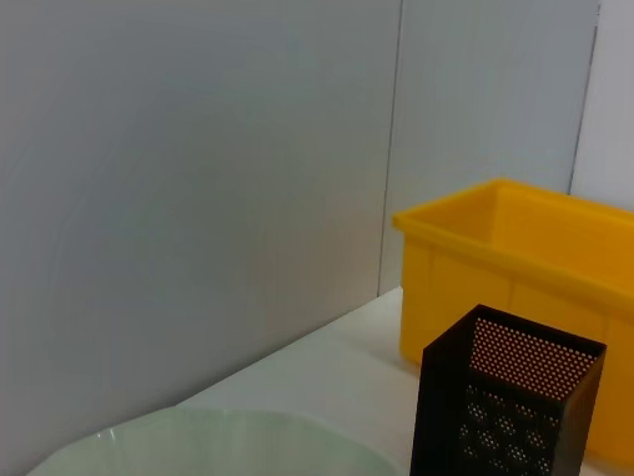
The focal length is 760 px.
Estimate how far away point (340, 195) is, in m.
0.623
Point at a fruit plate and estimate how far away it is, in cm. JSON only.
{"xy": [209, 449], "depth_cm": 43.0}
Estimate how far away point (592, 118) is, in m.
0.927
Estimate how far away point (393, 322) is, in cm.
65.8
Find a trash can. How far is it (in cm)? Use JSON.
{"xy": [546, 249], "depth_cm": 61.0}
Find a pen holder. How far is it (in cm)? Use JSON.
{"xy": [501, 410], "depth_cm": 37.6}
